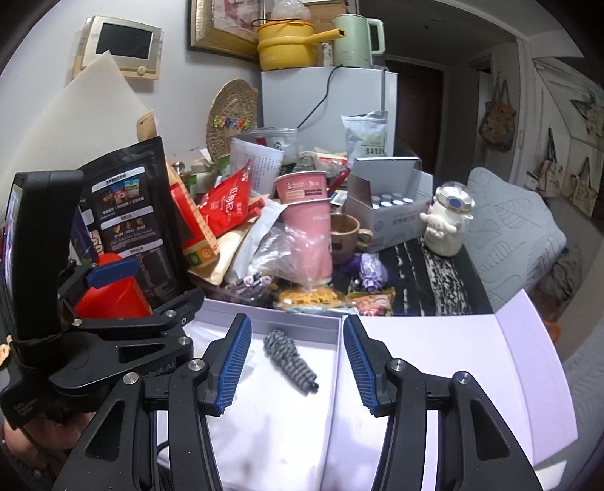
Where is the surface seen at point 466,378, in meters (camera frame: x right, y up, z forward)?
(0.066, -0.047, 0.064)

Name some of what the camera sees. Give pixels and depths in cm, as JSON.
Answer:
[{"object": "black-and-white checked scrunchie", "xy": [291, 361], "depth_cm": 25.9}, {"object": "box lid", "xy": [434, 359], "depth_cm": 20.1}, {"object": "brown mug", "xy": [345, 236], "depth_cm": 40.4}, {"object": "white figurine", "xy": [449, 223], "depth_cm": 39.9}]

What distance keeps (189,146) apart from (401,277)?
2.109 ft

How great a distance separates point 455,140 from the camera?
2.347m

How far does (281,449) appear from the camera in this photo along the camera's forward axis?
0.188 metres

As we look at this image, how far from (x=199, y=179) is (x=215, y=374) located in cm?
58.2

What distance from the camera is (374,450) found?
0.139 metres

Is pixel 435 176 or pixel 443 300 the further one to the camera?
pixel 435 176

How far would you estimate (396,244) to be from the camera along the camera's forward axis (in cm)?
50.1

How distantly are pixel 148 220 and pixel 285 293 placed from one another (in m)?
0.219

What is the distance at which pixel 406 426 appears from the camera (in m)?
0.050

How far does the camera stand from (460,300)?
353 mm

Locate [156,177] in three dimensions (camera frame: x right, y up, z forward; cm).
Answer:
(-18.0, 10.2, 24.6)

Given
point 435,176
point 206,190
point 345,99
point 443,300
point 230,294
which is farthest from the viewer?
point 435,176

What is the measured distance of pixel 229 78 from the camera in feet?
2.083

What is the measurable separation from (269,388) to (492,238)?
1.912 ft

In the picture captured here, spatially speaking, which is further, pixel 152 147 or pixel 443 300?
pixel 443 300

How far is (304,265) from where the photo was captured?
326 mm
